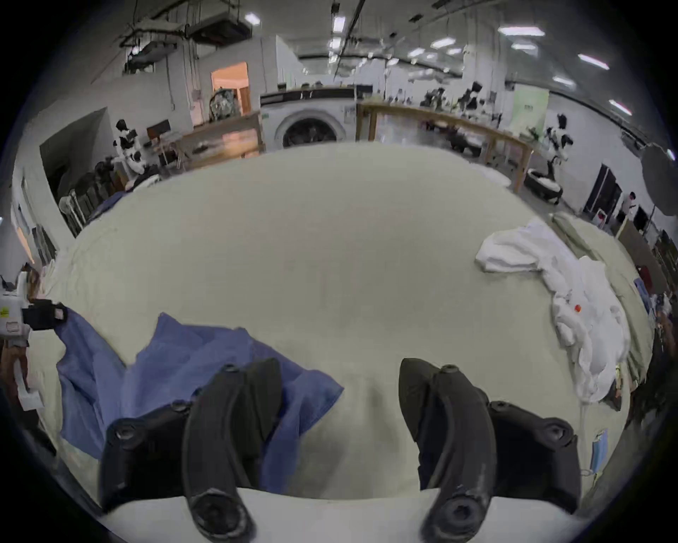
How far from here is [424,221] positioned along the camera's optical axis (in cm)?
31.6

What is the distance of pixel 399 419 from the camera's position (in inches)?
5.28

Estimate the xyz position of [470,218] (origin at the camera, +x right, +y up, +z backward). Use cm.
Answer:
(25.5, 10.3, -32.8)

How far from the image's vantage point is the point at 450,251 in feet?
0.868

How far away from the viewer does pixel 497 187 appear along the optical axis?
0.465m

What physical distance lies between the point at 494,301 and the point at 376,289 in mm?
158

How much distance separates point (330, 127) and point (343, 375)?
1.333 m

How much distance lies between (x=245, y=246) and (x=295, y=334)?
0.550ft

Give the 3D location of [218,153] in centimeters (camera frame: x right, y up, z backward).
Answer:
(-104.5, 102.0, -133.9)

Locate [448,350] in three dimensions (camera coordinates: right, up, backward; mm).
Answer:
(109, -79, -171)

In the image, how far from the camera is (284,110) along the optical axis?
3.018ft

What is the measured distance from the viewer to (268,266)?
253 mm

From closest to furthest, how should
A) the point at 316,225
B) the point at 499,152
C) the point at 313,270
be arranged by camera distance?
the point at 313,270
the point at 316,225
the point at 499,152

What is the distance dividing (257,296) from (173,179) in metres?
0.852

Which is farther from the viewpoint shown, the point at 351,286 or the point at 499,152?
the point at 499,152

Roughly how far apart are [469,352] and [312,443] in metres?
0.171

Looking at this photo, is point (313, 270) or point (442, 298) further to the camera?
point (313, 270)

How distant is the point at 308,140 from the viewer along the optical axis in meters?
1.118

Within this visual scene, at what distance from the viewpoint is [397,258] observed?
10.12 inches

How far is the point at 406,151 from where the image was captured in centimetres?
63.4

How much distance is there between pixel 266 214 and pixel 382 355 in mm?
301

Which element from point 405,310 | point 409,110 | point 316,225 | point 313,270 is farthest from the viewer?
point 409,110
